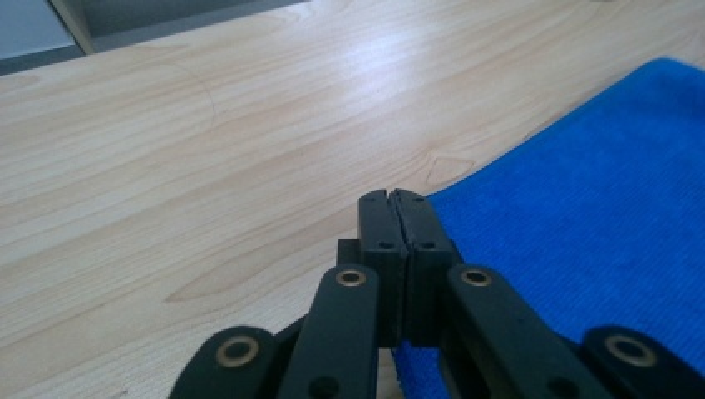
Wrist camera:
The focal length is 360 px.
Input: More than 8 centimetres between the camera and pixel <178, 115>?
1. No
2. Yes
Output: 2
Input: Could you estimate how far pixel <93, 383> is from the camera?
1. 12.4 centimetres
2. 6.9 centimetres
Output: 1
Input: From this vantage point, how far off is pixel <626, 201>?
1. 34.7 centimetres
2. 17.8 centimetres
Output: 2
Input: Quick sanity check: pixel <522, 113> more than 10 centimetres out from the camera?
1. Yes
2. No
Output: 1
